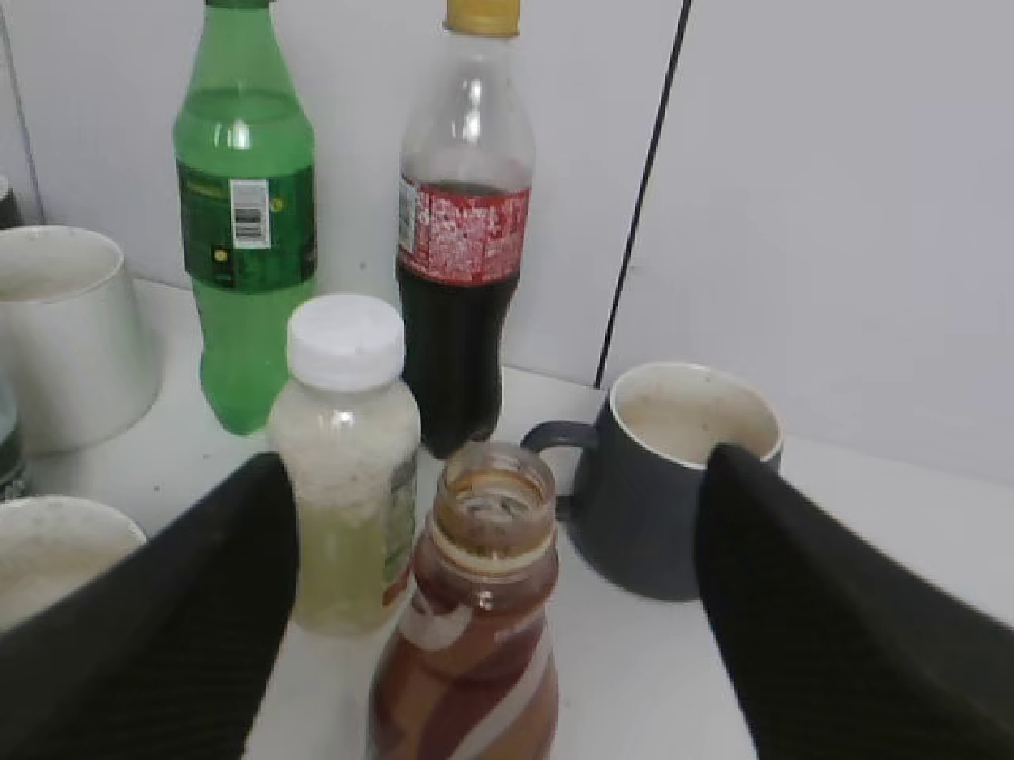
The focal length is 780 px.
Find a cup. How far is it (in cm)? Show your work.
Pixel: (667, 412)
Endpoints: (572, 538), (775, 415)
Apparent size = √((775 - 572)² + (538 - 415)²) = 237 px
Actual size ≈ 10.8 cm
Depth = focal length · actual size / apparent size = 780 · 10.8 / 237 = 35.5 cm
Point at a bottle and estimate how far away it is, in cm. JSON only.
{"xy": [244, 133], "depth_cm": 33.2}
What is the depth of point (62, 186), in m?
0.516
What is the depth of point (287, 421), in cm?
27.0
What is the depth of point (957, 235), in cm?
38.6
